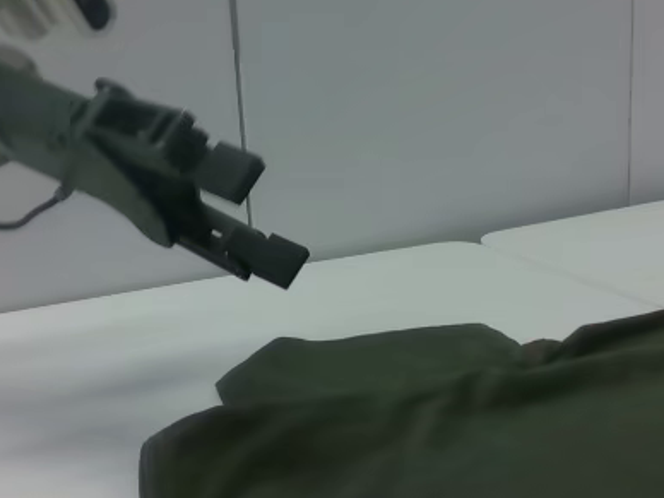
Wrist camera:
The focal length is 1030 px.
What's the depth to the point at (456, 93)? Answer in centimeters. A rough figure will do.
93 centimeters
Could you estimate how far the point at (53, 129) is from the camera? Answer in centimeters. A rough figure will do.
48 centimeters
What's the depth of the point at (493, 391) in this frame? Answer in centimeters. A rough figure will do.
55 centimeters
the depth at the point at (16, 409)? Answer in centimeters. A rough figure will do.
61 centimeters
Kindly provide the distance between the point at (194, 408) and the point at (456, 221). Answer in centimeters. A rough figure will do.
43 centimeters
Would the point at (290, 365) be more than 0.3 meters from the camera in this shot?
yes
